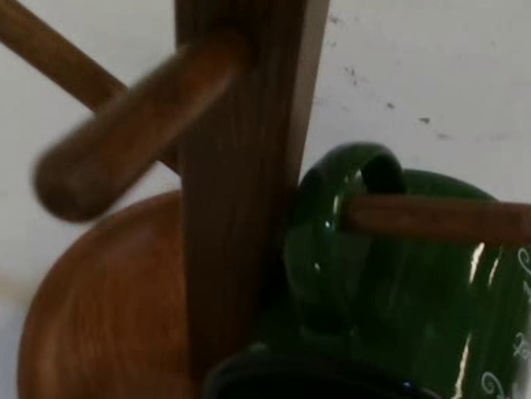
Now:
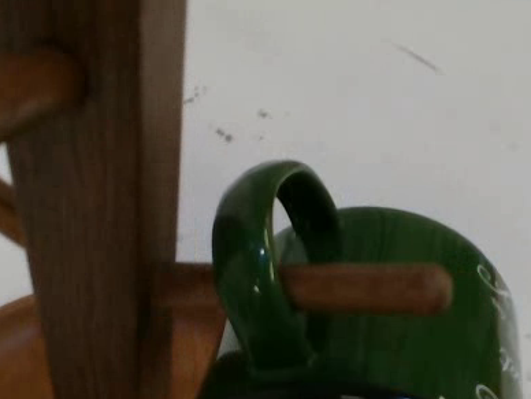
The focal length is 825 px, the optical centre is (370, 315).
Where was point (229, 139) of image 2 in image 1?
hidden
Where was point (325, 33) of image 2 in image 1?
out of view
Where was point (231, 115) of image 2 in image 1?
hidden
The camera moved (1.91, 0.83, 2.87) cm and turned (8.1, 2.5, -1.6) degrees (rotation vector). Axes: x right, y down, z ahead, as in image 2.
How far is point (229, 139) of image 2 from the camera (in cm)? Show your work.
Same point in image 1: hidden, so can't triangulate
Estimated depth ≈ 39.2 cm
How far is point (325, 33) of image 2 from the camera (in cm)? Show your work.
Same point in image 1: out of view, so can't triangulate
Estimated depth ≈ 44.9 cm
